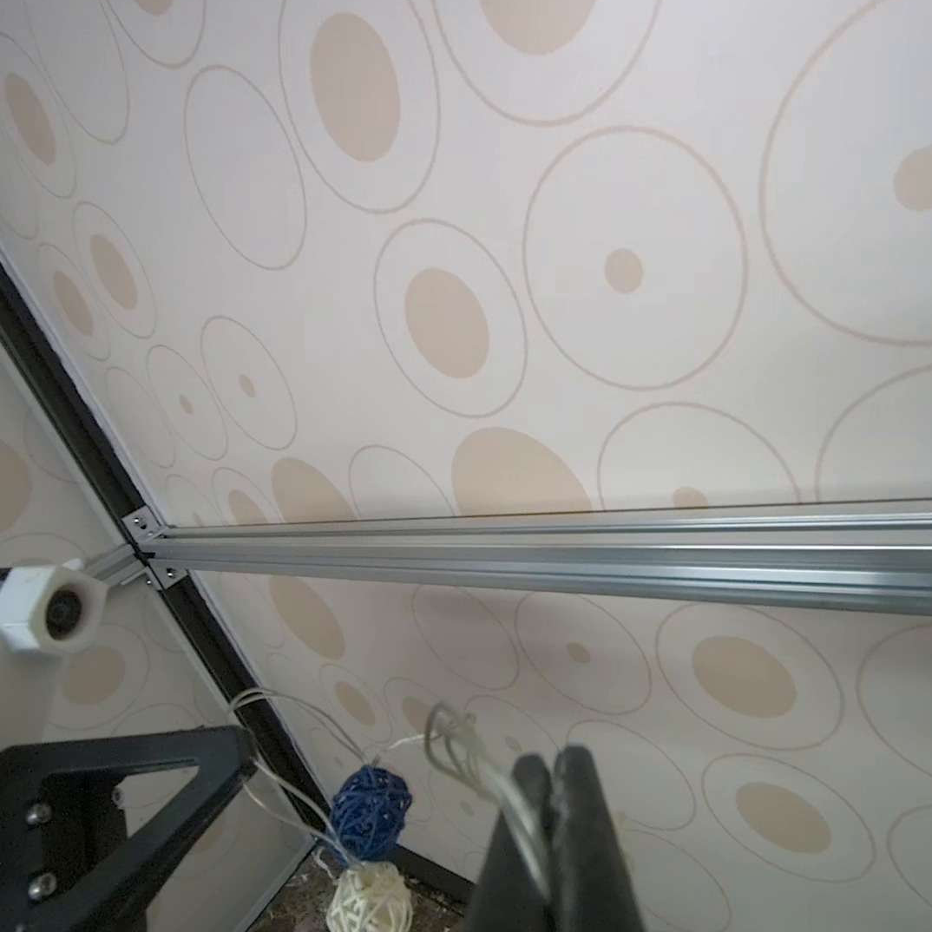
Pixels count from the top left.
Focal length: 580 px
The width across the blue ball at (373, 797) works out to 0.027 meters.
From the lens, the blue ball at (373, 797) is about 0.212 meters away.
